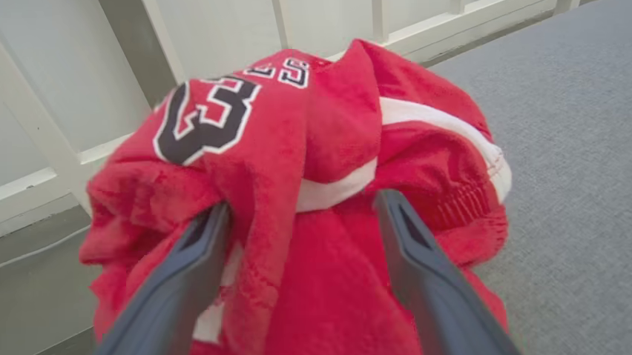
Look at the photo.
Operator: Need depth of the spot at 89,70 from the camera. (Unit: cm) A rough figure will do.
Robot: I'd estimate 71 cm.
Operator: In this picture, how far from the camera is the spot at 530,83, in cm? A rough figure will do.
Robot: Close to 30 cm.
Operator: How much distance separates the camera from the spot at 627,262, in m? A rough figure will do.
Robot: Maybe 0.18 m.
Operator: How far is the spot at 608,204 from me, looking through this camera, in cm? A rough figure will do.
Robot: I'd estimate 20 cm.
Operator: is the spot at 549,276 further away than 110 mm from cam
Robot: Yes
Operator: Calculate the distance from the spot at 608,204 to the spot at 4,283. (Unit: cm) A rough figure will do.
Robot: About 77 cm, straight-line.
